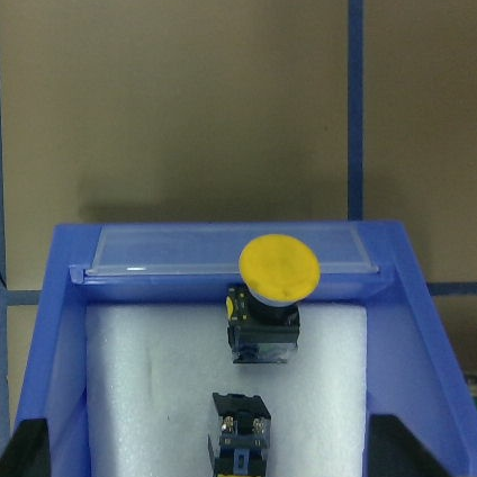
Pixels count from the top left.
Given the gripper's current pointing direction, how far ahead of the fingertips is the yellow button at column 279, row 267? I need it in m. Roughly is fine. 0.09 m
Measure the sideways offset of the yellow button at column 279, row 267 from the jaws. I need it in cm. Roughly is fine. Right 4 cm
